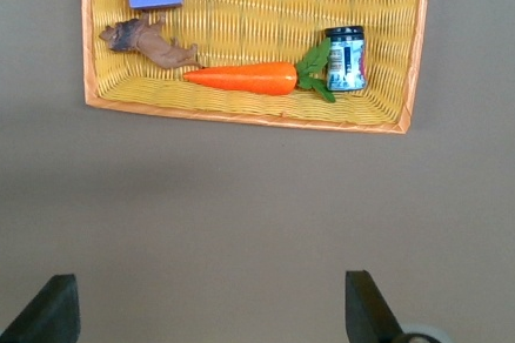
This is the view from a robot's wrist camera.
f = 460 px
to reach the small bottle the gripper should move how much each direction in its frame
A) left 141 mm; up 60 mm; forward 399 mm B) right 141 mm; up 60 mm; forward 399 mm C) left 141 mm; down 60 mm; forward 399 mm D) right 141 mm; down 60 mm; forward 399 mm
B

